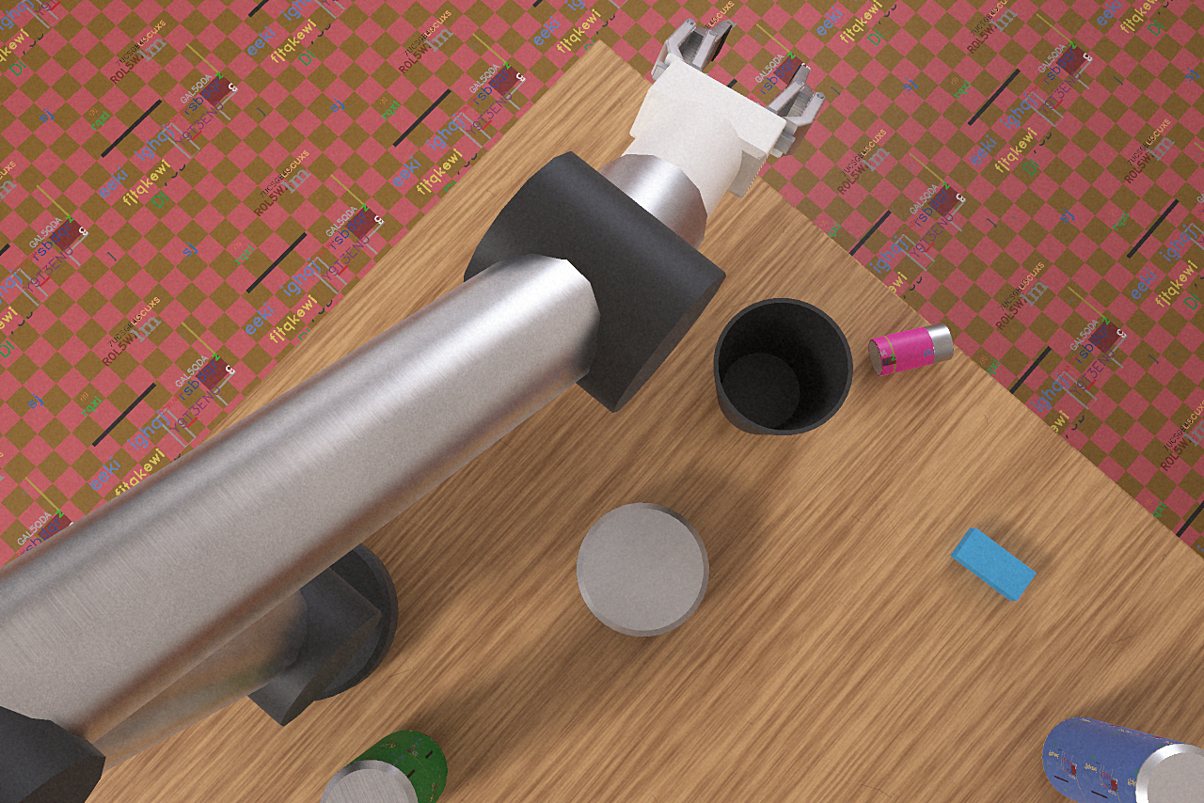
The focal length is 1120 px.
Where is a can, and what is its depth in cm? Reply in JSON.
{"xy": [642, 569], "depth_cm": 71.1}
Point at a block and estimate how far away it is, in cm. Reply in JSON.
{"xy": [993, 564], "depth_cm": 73.7}
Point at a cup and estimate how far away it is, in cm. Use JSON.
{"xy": [782, 368], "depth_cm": 76.5}
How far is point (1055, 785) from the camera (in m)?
0.715
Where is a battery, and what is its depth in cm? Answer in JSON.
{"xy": [910, 349], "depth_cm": 74.6}
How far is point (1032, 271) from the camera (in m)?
1.415
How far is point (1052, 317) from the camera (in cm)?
140.5
